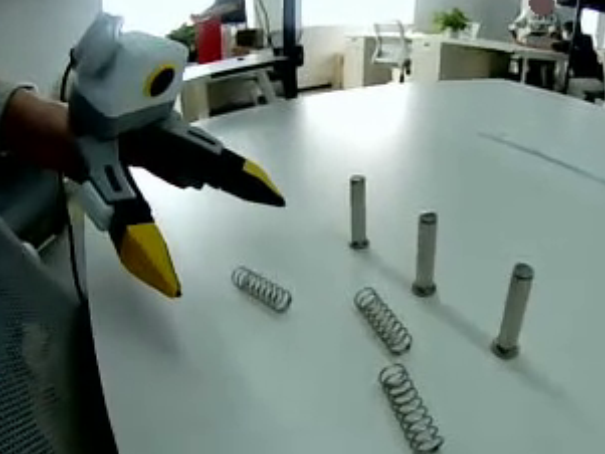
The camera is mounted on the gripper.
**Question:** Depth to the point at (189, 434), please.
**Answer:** In this image, the depth of the point at (189, 434) is roughly 202 millimeters.

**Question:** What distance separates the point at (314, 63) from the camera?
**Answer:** Judging by eye, the point at (314, 63) is 4528 millimeters from the camera.

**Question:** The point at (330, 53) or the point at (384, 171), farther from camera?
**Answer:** Between the point at (330, 53) and the point at (384, 171), the one lying at greater depth is the point at (330, 53).

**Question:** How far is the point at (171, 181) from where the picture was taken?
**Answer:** In camera coordinates, the point at (171, 181) has a depth of 339 millimeters.

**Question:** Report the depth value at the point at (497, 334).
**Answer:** The z-distance from the camera to the point at (497, 334) is 237 millimeters.

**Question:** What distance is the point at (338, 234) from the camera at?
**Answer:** The depth at the point at (338, 234) is 368 millimeters.

